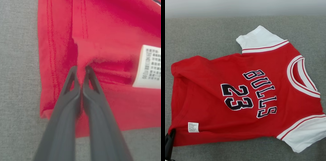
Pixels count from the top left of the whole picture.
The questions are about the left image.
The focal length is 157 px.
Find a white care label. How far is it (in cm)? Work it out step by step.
Pixel: (156, 67)
Edges: (152, 88), (160, 48)
Apparent size = √((160 − 152)² + (88 − 48)²) = 41 px
Real size ≈ 2.9 cm
Depth = focal length × real size / apparent size = 157 × 2.9 / 41 = 11.1 cm
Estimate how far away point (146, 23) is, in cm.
20.9
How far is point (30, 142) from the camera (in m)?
0.134
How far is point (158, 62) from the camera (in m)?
0.105
